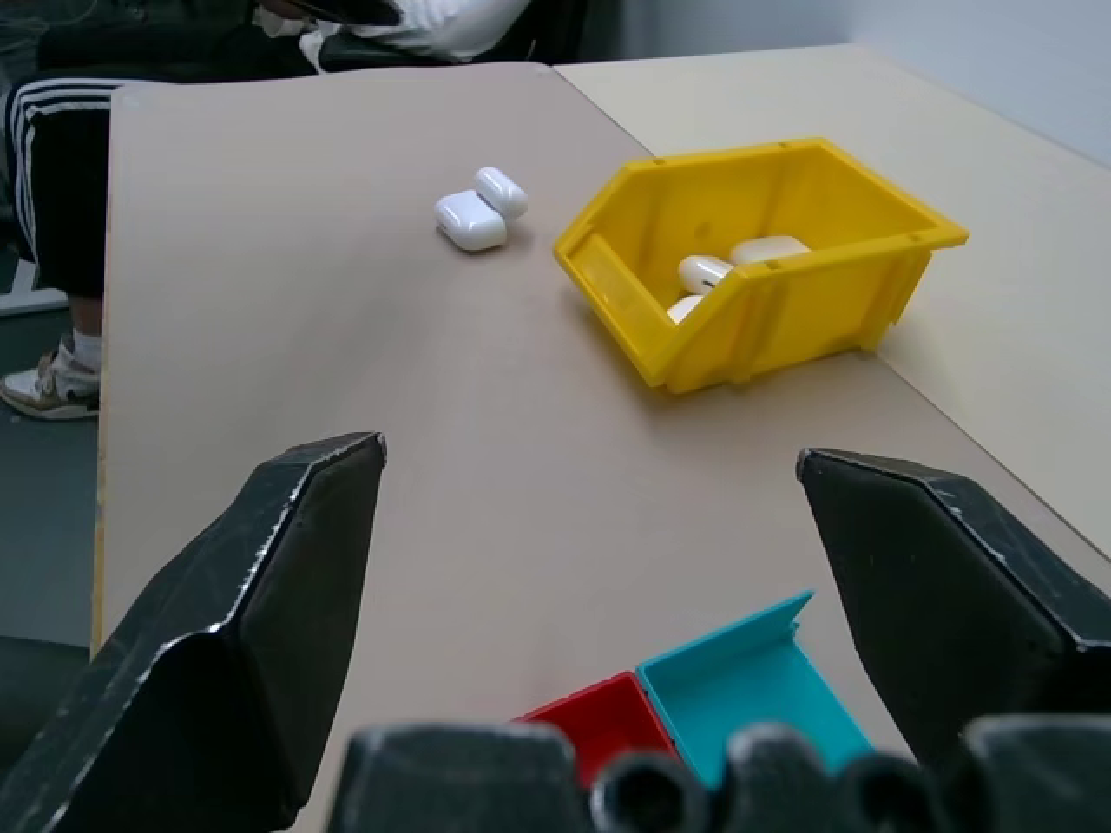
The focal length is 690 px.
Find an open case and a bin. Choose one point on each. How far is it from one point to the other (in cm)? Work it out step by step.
Open case: at (479, 209), depth: about 43.1 cm
Bin: at (764, 314), depth: about 31.2 cm
Offset across the image: about 16.5 cm
Depth offset = 43.1 - 31.2 = 11.9 cm
Distance = sqrt(offset across the image^2 + depth offset^2) = sqrt(16.5^2 + 11.9^2) = 20.3 cm
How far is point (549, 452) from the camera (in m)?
0.32
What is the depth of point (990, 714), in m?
0.06
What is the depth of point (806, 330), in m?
0.34
